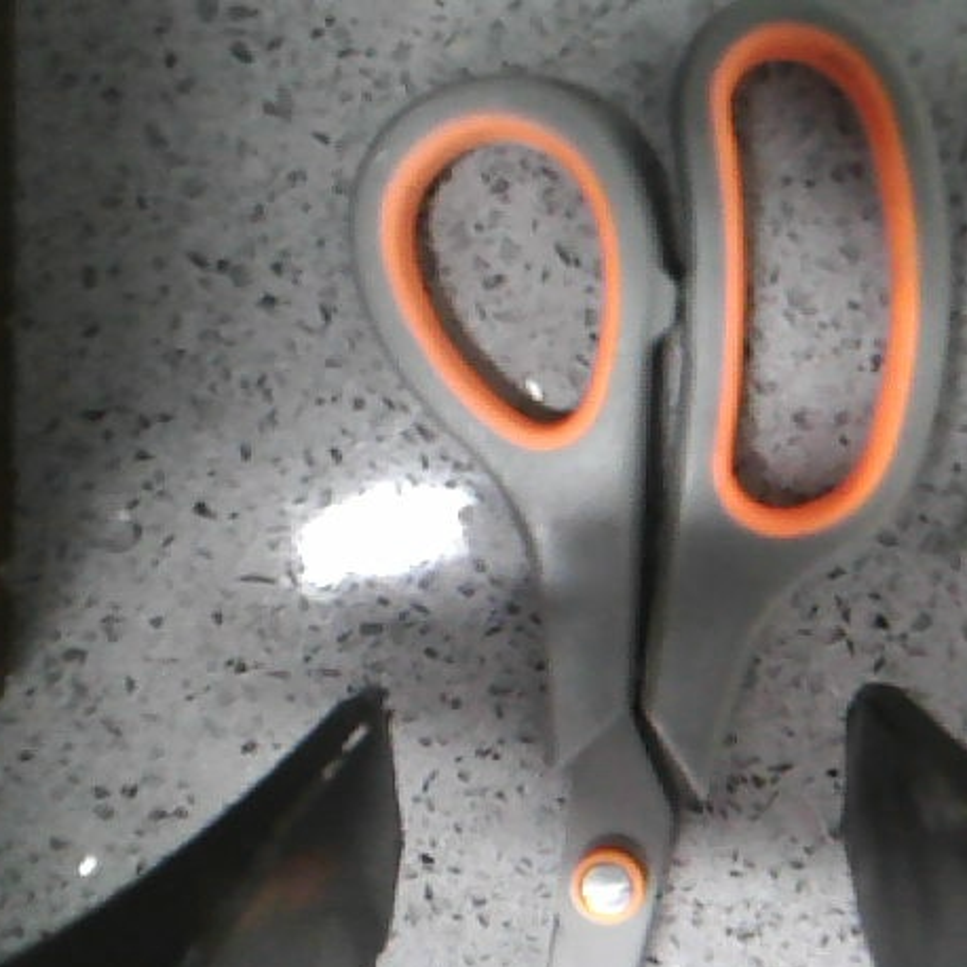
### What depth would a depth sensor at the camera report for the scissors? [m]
Around 0.145 metres

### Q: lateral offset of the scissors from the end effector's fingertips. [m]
Right 0.003 metres

